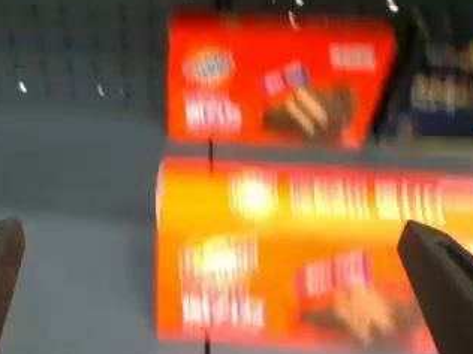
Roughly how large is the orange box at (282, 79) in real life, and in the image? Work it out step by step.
True size ~ 18.2 cm
Opposite edges: (167, 76), (383, 82)
Size in pixels = sqrt((383 - 167)**2 + (82 - 76)**2) = 216 px
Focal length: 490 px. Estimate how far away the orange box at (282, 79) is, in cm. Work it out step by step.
Depth = focal length * true size / size in pixels = 490 * 18.2 / 216 = 41.3 cm
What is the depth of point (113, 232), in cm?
36.4
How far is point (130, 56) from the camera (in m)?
0.439
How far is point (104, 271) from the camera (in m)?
0.341
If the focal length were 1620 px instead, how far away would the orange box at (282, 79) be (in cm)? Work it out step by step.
Depth = focal length * true size / size in pixels = 1620 * 18.2 / 216 = 136.5 cm
